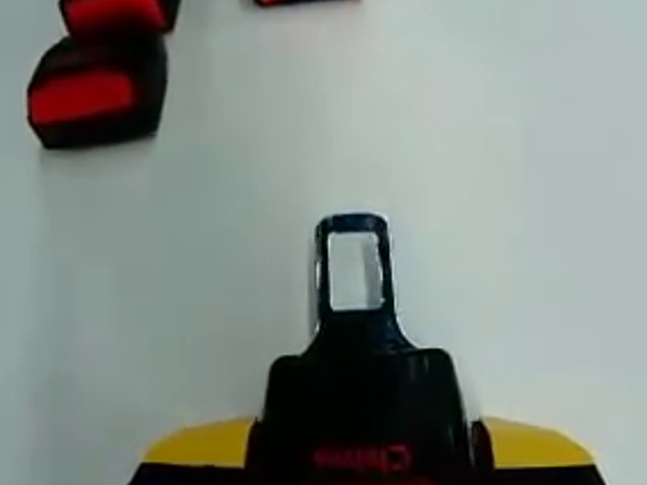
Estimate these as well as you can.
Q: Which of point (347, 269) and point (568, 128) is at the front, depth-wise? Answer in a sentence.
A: Point (347, 269) is closest.
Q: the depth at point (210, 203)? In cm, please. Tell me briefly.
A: 16.1 cm from the camera.
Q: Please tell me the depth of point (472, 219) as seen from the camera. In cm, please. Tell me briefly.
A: Estimated at 15.4 cm.
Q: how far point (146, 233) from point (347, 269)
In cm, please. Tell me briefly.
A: Just about 7.0 cm.
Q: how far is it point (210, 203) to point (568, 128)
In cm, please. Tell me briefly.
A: Somewhere around 13.7 cm.
